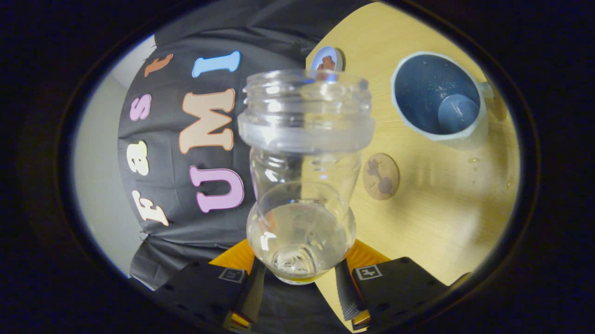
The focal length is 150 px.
The estimated distance from the point at (242, 97) to the round brown coaster at (381, 176) is 0.725 m.
Between the point at (224, 204) and the round brown coaster at (381, 176), the greater distance from the camera belongs to the point at (224, 204).
Looking through the camera, the point at (241, 170) is about 0.730 m away.
